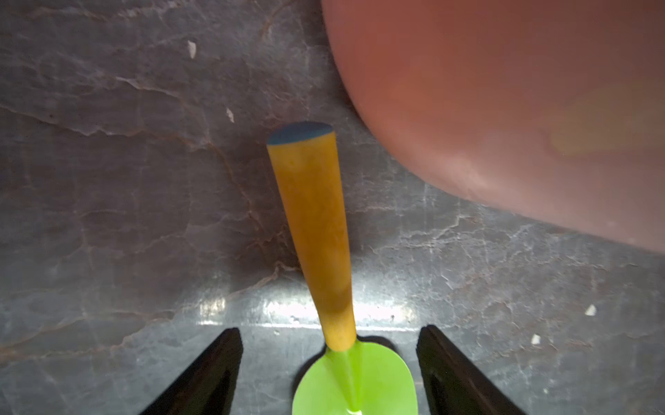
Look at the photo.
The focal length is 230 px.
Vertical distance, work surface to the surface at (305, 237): 1.2 in
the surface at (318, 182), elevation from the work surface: 1.5 in
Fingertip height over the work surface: 1.3 in
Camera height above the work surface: 4.7 in
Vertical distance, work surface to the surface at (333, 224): 1.3 in
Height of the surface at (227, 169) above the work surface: 0.0 in
